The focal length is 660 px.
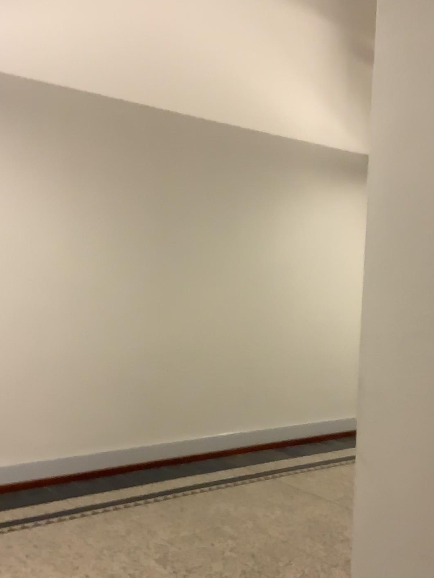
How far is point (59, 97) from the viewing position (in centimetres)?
503

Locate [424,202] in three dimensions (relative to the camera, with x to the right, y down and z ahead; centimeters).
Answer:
(55, -23, 176)

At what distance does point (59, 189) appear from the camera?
5033 millimetres

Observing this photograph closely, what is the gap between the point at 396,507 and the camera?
1791 millimetres

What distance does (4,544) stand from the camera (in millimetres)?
3775

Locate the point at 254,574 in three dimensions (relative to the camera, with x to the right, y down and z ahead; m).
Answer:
(0.20, 1.52, 3.49)

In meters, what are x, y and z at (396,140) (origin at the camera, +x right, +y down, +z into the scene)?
(0.50, -0.41, 1.83)

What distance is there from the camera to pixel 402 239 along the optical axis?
5.93 feet

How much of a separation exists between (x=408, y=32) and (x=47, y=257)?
364cm

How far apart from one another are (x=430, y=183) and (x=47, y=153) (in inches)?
149

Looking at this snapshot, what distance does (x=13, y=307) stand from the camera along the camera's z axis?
4.82m

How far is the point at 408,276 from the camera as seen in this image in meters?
1.79

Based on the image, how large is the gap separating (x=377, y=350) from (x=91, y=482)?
142 inches

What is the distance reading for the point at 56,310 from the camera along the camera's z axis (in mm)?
5016

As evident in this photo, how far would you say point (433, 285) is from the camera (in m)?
1.72

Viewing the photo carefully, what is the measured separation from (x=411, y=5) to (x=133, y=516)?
3494 millimetres
